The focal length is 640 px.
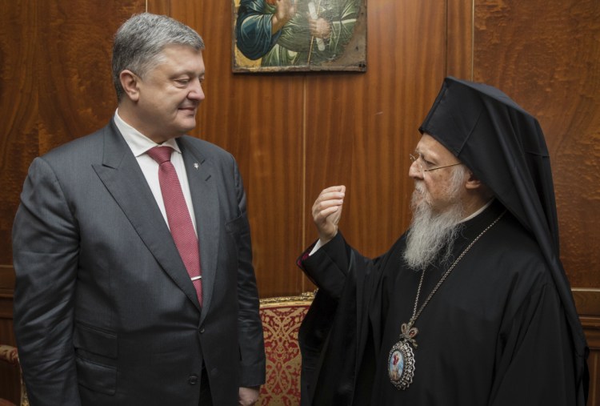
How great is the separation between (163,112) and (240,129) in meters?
1.48

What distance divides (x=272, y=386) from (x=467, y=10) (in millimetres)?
2227

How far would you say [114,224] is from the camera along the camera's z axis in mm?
2121

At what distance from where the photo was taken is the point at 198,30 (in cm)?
362

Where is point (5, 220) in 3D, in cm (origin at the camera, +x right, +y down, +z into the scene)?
(-183, 11, 396)

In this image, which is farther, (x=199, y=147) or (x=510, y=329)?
(x=199, y=147)

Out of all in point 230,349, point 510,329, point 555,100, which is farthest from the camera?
point 555,100

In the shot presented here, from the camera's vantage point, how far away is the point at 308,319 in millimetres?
2611

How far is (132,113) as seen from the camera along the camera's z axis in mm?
2271

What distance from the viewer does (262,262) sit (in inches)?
148

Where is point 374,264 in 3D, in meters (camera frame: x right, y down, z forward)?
(0.30, 0.25, 2.61)

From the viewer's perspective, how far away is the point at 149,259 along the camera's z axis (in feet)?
7.00

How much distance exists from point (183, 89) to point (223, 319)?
2.73 ft

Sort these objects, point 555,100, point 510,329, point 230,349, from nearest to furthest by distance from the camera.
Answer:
point 510,329
point 230,349
point 555,100

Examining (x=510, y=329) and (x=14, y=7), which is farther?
(x=14, y=7)

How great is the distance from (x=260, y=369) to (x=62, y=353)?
81 cm

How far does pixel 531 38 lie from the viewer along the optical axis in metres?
3.40

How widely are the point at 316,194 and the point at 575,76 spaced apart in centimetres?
153

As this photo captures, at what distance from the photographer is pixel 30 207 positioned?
6.84 ft

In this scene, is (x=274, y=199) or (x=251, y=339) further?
(x=274, y=199)

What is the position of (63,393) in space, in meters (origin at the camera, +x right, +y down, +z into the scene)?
(-0.78, 0.63, 2.10)

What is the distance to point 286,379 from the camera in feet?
10.5

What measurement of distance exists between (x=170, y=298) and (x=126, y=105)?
0.71 meters
